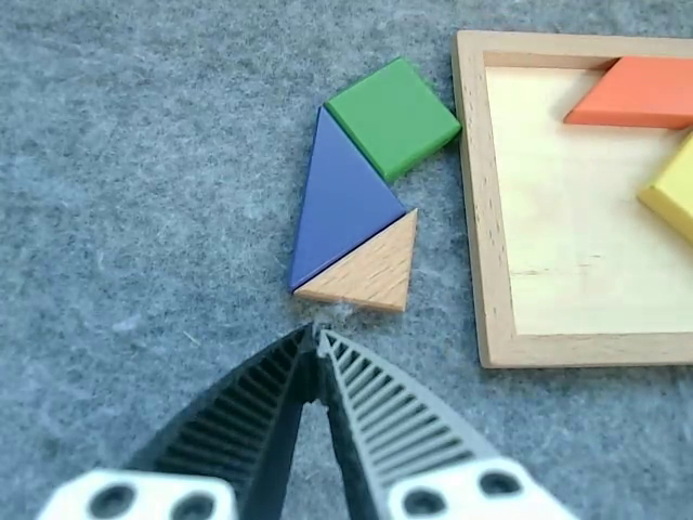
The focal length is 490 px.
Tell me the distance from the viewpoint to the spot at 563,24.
~18.5 cm.
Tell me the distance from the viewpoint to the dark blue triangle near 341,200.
~15.2 cm.
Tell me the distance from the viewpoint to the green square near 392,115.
~16.0 cm.
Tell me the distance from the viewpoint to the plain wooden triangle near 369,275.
~14.5 cm.
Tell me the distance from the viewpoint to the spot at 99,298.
~14.1 cm.
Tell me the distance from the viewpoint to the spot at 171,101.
~16.1 cm.
